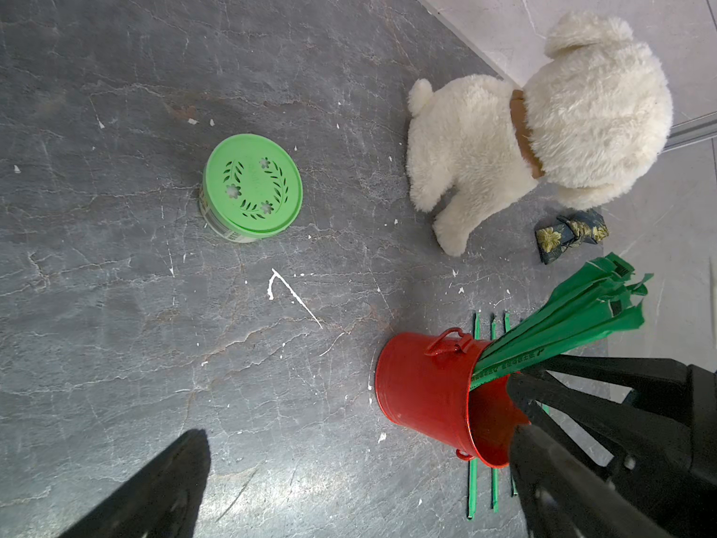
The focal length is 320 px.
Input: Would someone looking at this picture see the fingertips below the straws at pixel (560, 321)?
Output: Yes.
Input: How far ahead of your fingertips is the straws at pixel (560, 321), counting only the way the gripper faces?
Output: About 10 cm, forward only.
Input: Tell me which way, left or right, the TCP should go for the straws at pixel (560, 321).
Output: It's right for the straws at pixel (560, 321).
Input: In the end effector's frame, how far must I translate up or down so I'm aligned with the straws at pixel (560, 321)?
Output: It's 3 cm down.
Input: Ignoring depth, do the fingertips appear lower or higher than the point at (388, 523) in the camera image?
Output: The fingertips are higher in the camera image.
